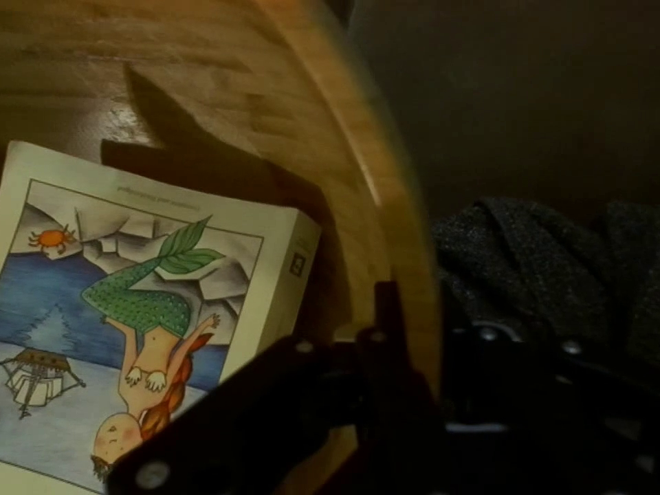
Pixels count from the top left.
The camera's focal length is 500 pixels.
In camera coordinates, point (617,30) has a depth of 36.1 cm.
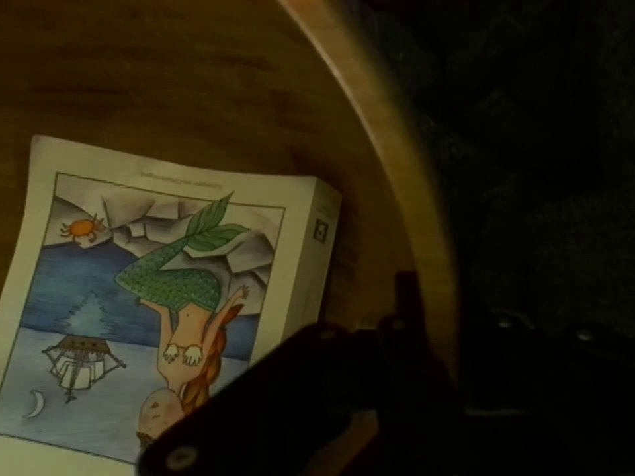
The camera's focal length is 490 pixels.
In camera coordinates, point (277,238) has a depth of 22.3 cm.
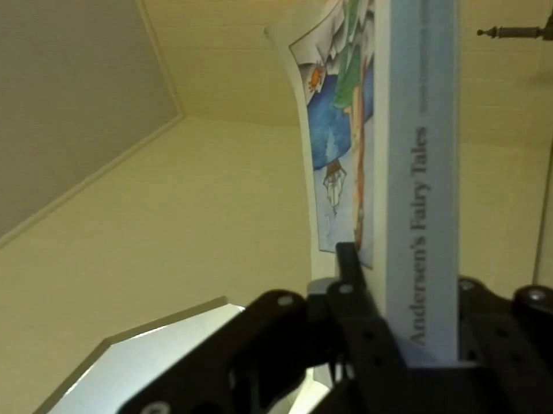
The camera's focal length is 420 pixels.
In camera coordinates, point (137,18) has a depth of 151.7 cm.
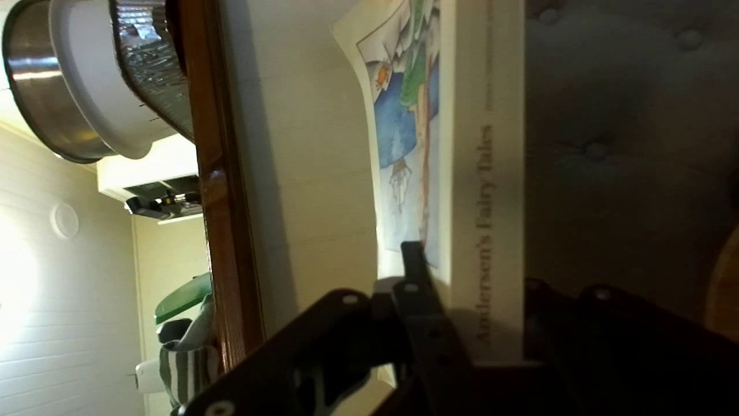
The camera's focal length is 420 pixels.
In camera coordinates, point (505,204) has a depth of 11.2 cm.
